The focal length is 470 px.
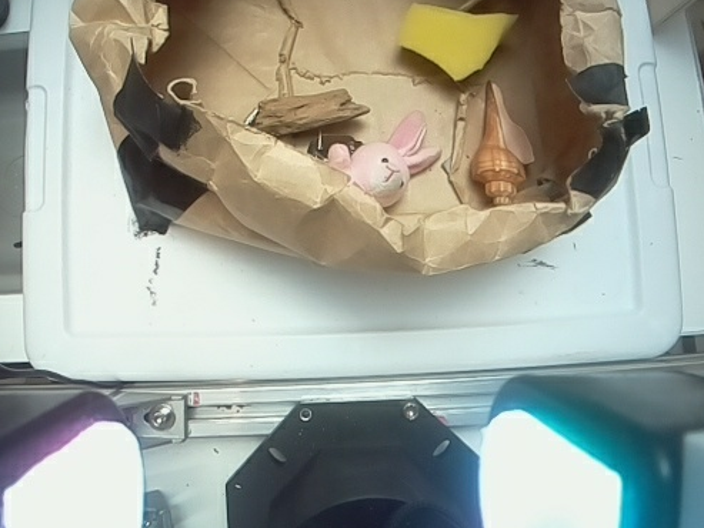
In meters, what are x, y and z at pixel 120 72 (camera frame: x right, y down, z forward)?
(-0.103, -0.086, 0.196)

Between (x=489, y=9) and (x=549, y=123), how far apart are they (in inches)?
3.32

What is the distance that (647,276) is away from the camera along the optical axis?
321 millimetres

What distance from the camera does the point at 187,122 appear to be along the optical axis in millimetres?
181

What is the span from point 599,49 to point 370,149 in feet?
0.401

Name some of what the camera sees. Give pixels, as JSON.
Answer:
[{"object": "black mount", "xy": [356, 497]}]

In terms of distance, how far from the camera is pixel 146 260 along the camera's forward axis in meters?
0.291

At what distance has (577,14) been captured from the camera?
0.216m

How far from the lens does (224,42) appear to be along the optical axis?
29.5 cm

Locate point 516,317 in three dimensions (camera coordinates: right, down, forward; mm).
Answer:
(104, 34, 310)

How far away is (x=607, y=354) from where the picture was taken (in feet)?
1.034

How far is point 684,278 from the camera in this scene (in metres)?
0.328

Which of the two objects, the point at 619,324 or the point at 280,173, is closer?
the point at 280,173

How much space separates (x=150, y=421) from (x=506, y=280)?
0.816ft

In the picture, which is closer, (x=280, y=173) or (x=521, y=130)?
(x=280, y=173)

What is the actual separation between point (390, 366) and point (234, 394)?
10.2cm

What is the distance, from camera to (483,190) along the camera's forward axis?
30.5 centimetres
